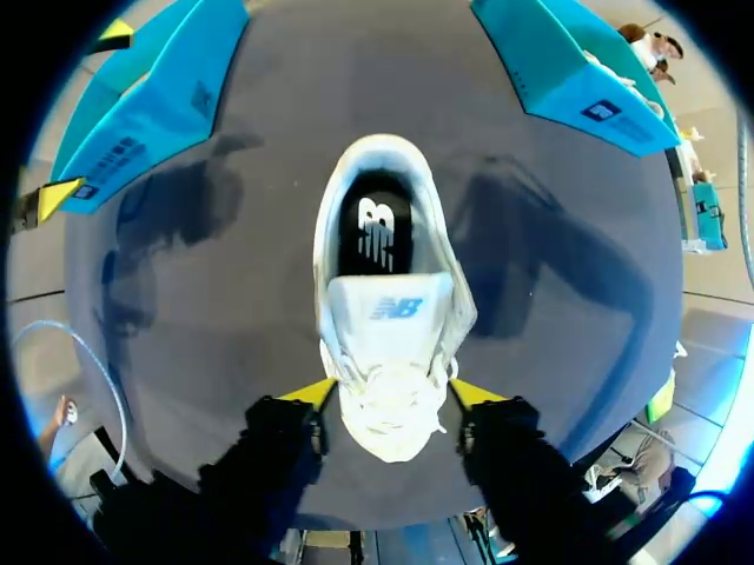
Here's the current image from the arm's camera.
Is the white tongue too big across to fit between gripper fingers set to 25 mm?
Yes

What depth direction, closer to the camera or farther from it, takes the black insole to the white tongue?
closer

